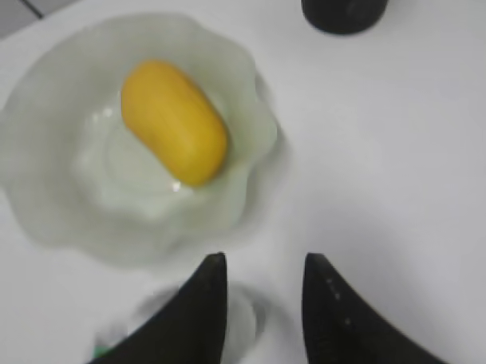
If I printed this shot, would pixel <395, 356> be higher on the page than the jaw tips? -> No.
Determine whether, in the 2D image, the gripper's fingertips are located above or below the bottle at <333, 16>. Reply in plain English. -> In the 2D image, the gripper's fingertips are below the bottle at <333, 16>.
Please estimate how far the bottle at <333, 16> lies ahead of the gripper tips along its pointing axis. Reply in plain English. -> Along the gripper's pointing direction, the bottle at <333, 16> lies ahead of the fingertips by 26.5 centimetres.
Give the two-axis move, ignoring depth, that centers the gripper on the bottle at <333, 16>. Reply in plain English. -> In the plane perpendicular to the gripper's axis, the tool must move to align with the bottle at <333, 16> by 6.3 centimetres right and 8.0 centimetres up.
